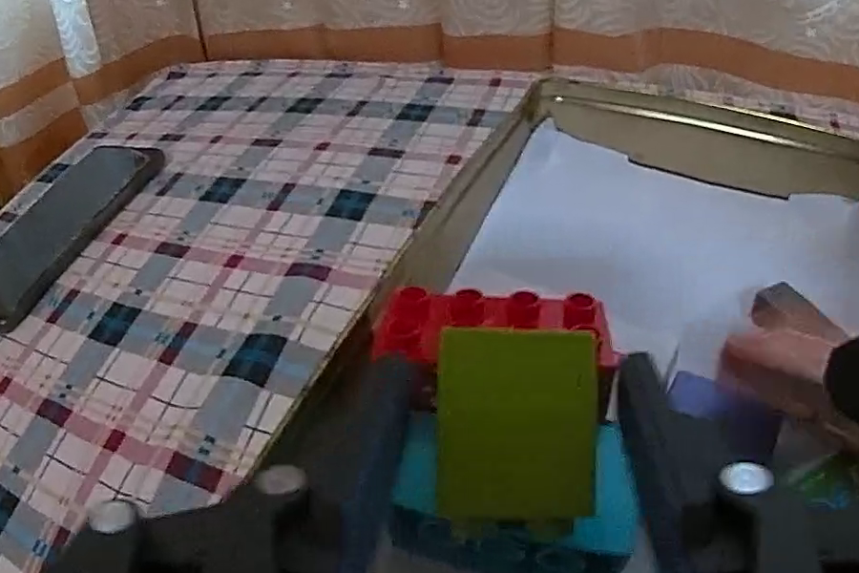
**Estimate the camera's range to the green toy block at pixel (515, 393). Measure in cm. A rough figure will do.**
10 cm

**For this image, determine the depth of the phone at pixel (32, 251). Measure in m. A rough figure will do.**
0.25 m

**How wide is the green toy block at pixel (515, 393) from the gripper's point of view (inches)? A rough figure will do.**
1 in

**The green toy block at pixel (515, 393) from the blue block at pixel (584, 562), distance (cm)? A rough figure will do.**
6 cm

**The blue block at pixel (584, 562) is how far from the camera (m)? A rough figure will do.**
0.12 m

